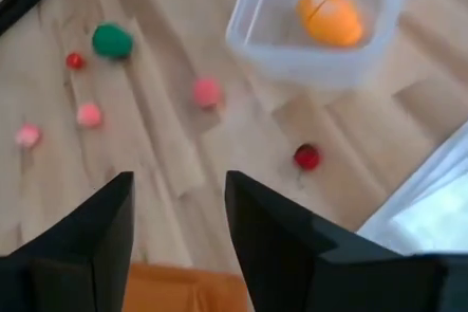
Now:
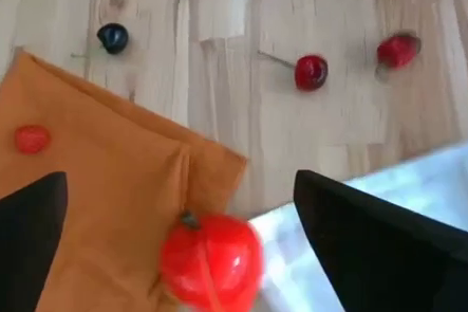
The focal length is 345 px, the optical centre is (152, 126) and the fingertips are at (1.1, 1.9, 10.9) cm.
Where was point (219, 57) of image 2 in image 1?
[194, 203]
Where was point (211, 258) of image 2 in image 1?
out of view
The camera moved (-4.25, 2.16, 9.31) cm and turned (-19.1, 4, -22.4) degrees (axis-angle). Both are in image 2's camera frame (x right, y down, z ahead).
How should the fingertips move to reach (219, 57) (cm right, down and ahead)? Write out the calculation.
Match in image 1: (194, 203)
Lens distortion: small
With the camera's turn undone = (194, 203) rotated by (19.1, -4, 22.4) degrees = (160, 95)
Shift in x = 160 − 219 = -59 px
Pixels from centre = 160 − 152 = 8 px
Depth = (focal length × move right − pixels from centre × move ahead) ÷ shift = (345 × (-4.25) − 8 × 9.31) ÷ (-59) = (-1466.25 − 74.48) ÷ (-59) = -1540.73 ÷ (-59) = 26.1 cm
Right of the camera = (x − centre x) × depth ÷ focal length = (219 − 152) × 26.1 ÷ 345 = 5.1 cm
Down from the camera = (y − centre y) × depth ÷ focal length = (57 − 126) × 26.1 ÷ 345 = -5.2 cm
From the fingertips = (right, down, depth) − fingertips = (5.1, -5.2, 26.1) − (1.1, 1.9, 10.9) = (4.0, -7.1, 15.2) cm
Between the fingers? no
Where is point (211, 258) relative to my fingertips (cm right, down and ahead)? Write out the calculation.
Match in image 1: out of view, so can't triangulate
Estimated depth ≈ 18.2 cm
Right of the camera = (x − centre x) × depth ÷ focal length = (211 − 152) × 18.2 ÷ 345 = 3.1 cm
Down from the camera = (y − centre y) × depth ÷ focal length = (258 − 126) × 18.2 ÷ 345 = 7.0 cm
From the fingertips = (right, down, depth) − fingertips = (3.1, 7.0, 18.2) − (1.1, 1.9, 10.9) = (2.0, 5.1, 7.3) cm
Between the fingers? no
